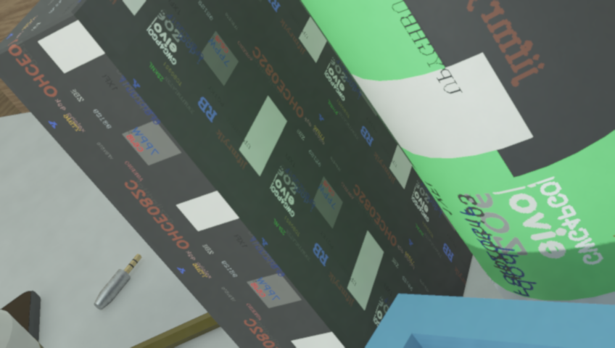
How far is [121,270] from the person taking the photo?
1.758 ft

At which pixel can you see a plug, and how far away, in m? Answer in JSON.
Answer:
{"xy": [115, 284], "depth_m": 0.531}

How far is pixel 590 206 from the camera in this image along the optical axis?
25.0 centimetres

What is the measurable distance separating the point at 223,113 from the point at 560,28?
9.8 centimetres

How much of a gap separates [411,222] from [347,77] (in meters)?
0.056

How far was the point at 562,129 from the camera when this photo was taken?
23.8 cm

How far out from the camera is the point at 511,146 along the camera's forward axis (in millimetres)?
243

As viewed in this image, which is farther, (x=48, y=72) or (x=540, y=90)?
(x=48, y=72)

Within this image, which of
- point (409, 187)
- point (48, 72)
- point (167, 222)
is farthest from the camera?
point (409, 187)

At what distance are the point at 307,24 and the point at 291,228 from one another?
76 millimetres

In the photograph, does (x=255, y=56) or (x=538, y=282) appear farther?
(x=255, y=56)

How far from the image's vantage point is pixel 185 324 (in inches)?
17.76

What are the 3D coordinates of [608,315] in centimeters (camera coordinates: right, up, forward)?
(6.4, -3.0, 21.0)

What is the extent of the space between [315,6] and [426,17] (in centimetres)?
3.2

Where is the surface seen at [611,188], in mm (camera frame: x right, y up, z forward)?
(76, -4, 247)

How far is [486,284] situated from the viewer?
36.3cm

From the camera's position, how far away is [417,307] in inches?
9.82

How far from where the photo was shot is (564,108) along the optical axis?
23.5 cm
